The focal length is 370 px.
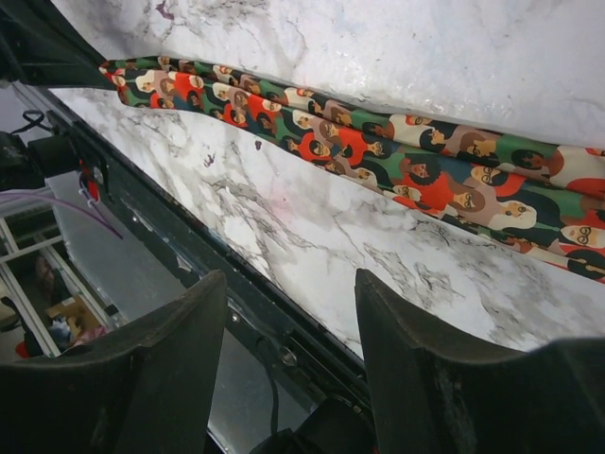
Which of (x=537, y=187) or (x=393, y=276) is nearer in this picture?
(x=537, y=187)

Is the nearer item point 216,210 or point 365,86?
point 365,86

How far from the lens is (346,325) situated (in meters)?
0.327

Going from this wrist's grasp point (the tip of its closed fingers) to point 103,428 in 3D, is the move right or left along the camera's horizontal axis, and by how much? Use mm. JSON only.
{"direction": "left", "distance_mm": 27}

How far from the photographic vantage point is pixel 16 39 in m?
0.325

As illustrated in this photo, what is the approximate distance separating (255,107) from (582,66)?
19.4 cm

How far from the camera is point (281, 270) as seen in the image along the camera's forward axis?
1.186 feet

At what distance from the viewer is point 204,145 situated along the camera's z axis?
363 millimetres

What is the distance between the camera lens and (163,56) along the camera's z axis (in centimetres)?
33.9

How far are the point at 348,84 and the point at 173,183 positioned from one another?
0.286 m

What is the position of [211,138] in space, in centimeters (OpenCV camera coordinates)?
(-8.9, -8.6, 35.1)

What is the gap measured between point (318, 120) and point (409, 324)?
17.6 centimetres

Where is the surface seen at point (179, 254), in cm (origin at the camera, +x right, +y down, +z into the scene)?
(-17.5, 3.6, 51.5)

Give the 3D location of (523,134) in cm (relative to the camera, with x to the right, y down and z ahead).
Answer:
(10.3, -4.5, 17.4)

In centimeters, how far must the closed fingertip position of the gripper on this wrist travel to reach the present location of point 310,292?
19.9

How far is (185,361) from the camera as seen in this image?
0.097 meters

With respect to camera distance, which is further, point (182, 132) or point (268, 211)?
point (182, 132)

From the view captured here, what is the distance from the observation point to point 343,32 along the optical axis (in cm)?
21.5

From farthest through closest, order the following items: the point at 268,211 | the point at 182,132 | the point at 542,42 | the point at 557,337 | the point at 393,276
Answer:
the point at 182,132, the point at 268,211, the point at 393,276, the point at 557,337, the point at 542,42

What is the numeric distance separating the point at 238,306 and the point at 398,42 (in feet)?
1.157

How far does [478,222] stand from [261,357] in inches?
13.78

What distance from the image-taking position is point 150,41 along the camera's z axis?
13.90 inches

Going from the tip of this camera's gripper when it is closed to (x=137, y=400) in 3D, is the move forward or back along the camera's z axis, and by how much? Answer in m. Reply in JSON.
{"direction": "back", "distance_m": 0.080}

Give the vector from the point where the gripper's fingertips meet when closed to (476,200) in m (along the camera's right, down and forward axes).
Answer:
(0.093, -0.034, 0.039)

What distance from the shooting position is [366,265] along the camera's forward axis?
0.280m

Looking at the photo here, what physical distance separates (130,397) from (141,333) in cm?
2.1

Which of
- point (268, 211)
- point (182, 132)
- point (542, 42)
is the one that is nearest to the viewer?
point (542, 42)
